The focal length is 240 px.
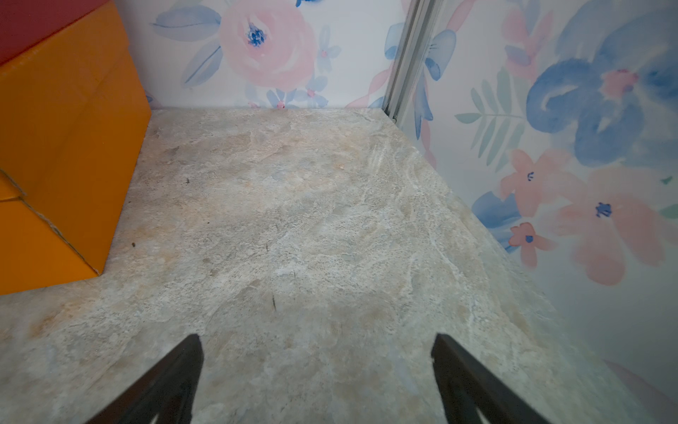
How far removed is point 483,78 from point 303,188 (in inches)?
10.52

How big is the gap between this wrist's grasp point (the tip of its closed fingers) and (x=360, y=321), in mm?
92

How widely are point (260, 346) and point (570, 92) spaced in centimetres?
33.9

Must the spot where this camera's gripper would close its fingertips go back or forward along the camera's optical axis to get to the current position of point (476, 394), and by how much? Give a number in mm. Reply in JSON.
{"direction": "back", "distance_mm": 25}

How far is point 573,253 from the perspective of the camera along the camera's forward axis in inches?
9.25

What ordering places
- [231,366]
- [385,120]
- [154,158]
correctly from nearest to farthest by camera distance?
[231,366], [154,158], [385,120]

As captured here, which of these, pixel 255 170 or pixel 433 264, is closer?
pixel 433 264

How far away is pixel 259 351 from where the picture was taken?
0.16 metres

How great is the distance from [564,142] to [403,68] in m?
0.27

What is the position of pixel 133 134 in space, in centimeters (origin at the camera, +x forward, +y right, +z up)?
(27.1, -21.8, 8.3)

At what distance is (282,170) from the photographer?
0.947ft

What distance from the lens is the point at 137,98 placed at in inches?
11.64

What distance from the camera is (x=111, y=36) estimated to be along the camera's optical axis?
9.69 inches

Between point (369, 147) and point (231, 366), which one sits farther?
point (369, 147)

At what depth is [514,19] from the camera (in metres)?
0.26

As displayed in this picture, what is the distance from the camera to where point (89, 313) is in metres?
0.16

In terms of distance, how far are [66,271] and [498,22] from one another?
0.47 m

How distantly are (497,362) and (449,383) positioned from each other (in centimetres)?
12.4

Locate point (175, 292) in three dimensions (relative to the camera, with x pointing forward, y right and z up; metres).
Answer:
(0.178, -0.111, -0.056)

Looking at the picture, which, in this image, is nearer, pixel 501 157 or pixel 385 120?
pixel 501 157

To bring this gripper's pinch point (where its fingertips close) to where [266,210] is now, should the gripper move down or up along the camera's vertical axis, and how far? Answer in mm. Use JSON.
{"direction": "up", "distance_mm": 53}

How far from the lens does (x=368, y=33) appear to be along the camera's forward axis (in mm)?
387

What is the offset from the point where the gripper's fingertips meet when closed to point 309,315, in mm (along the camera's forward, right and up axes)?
(82, -11, -21)

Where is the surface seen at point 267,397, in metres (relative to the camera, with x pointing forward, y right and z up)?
(0.142, -0.033, -0.104)

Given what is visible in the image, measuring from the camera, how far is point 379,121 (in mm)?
410

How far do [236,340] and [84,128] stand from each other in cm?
19.1

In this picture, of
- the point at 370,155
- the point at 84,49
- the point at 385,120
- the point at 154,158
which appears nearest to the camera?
the point at 84,49
